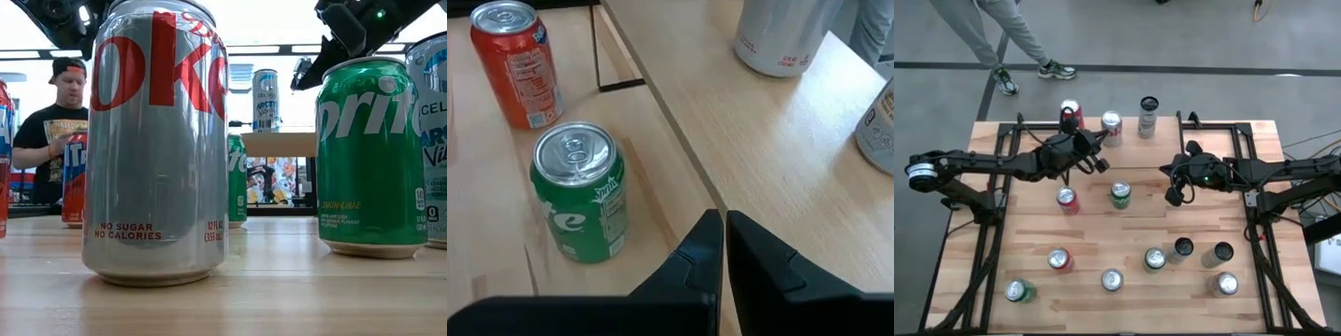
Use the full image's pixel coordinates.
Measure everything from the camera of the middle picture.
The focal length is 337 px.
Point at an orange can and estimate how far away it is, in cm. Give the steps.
Position in the image: (515, 63)
Edge pixels: (488, 76), (550, 50)
Apparent size = sqrt((550 - 488)**2 + (76 - 50)**2) = 67 px
Physical size ~ 6.4 cm
Depth = focal length * physical size / apparent size = 337 * 6.4 / 67 = 32.2 cm
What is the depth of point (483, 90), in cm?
40.7
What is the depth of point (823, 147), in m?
0.227
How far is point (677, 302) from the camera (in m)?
0.036
